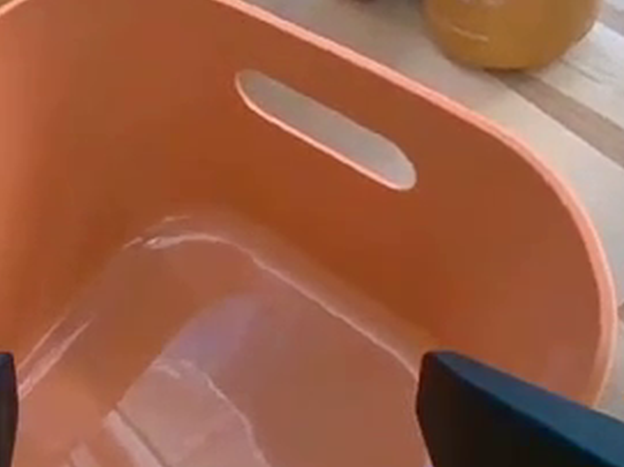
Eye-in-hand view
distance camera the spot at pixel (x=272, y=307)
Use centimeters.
It's roughly 28.1 cm from the lens.
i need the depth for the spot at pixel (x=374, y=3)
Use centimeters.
Around 34.3 cm.
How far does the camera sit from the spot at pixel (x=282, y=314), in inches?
11.0 in or so.
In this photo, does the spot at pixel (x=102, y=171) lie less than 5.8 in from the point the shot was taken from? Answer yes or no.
no
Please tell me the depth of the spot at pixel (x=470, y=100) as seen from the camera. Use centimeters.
I'd estimate 31.5 cm.
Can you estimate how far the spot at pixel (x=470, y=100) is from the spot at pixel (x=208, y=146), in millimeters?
Roughly 115 mm.
